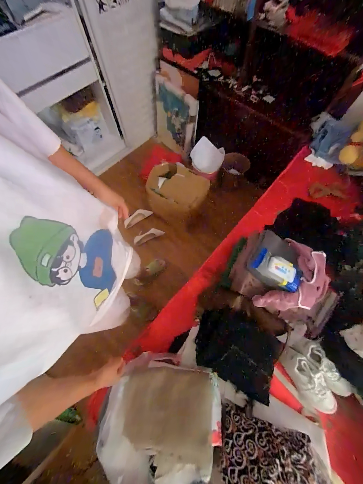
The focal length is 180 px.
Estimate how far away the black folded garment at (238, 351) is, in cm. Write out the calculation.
Edges: (205, 311), (267, 405)
Real size parallel to the image plane: about 44.7 cm
Apparent size = sqrt((267 - 205)^2 + (405 - 311)^2) = 113 px
Depth = focal length * real size / apparent size = 180 * 44.7 / 113 = 71.2 cm
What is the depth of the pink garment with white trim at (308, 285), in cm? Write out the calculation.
Edges: (310, 248), (272, 311)
Real size parallel to the image plane: about 28.5 cm
Apparent size = sqrt((310 - 272)^2 + (311 - 248)^2) = 74 px
Depth = focal length * real size / apparent size = 180 * 28.5 / 74 = 69.3 cm
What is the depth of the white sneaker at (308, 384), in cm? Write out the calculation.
Edges: (289, 346), (326, 414)
Real size parallel to the image plane: about 31.5 cm
Apparent size = sqrt((326 - 289)^2 + (414 - 346)^2) = 77 px
Depth = focal length * real size / apparent size = 180 * 31.5 / 77 = 73.6 cm
